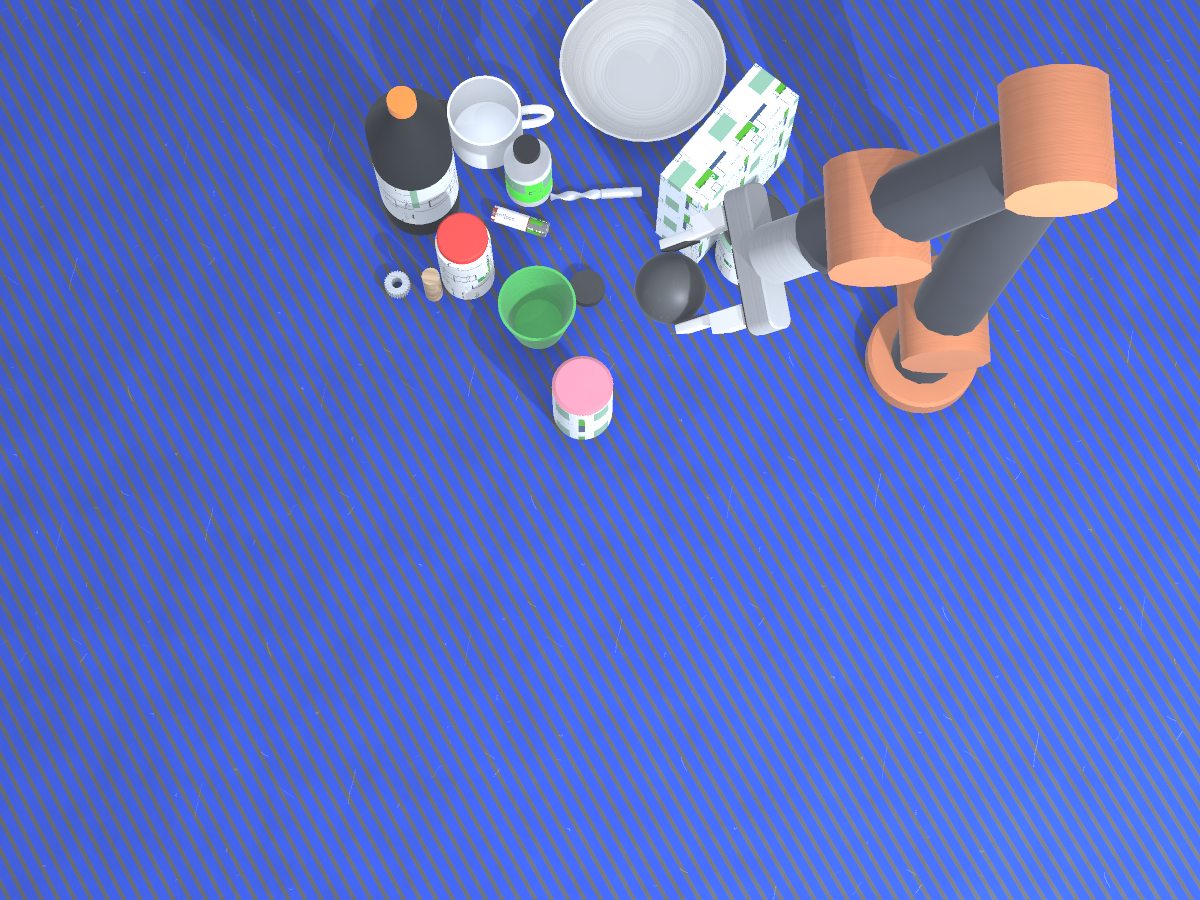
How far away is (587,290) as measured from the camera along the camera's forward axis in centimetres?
272.0

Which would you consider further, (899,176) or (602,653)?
(602,653)

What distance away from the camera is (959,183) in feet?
6.790

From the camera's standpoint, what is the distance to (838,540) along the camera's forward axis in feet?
8.763

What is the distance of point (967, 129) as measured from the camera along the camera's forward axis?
9.117 feet

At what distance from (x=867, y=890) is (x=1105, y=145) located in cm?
94.6

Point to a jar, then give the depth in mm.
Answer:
[465, 255], 2591 mm

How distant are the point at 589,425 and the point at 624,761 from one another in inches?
14.43

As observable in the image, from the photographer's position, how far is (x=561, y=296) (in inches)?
105.93

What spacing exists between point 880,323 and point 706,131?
30.9cm

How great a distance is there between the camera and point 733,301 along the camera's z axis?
2.732 metres

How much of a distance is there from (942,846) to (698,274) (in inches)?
27.12

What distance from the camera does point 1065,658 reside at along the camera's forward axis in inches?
104.05

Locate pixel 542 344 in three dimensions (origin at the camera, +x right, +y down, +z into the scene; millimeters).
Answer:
(-64, -117, 2675)

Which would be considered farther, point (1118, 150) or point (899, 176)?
point (1118, 150)

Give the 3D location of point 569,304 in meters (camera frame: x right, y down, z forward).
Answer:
(-0.034, -0.161, 2.671)

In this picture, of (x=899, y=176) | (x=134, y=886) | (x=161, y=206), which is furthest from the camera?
(x=161, y=206)

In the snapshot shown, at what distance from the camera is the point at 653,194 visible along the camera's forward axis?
2.759 metres
